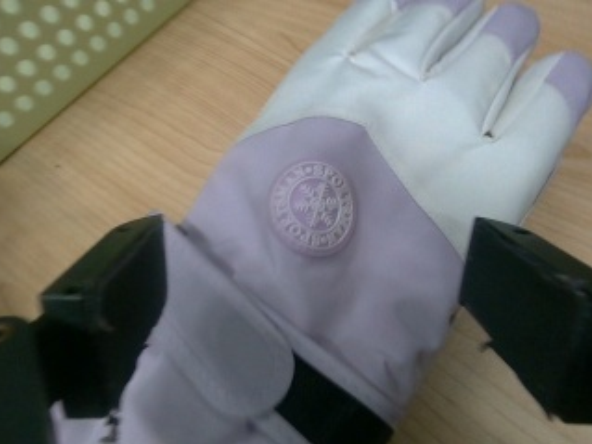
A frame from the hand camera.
> Reading the photo left to right like a line of English text, do you come to the white glove after or before the photo's centre?
After.
> Were the white glove exchanged with an item placed at the very middle of the picture, in which direction, right or left, would the white glove be carried?
Left.
